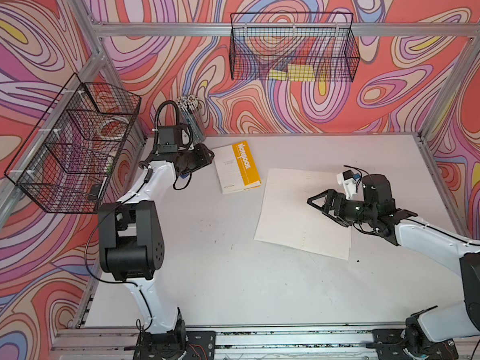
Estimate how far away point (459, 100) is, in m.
1.05
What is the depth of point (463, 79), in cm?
101.9
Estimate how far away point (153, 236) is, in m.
0.52
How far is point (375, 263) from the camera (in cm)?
89.1
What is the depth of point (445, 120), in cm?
112.9
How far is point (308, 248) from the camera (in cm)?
91.2
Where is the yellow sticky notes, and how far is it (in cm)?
(292, 72), 83.7 cm
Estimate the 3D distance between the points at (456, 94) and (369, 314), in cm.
81.0
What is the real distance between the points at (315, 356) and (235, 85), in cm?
87.9
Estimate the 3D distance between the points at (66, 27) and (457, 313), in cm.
114.1
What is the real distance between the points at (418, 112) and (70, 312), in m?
1.36
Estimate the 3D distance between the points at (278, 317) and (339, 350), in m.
0.17
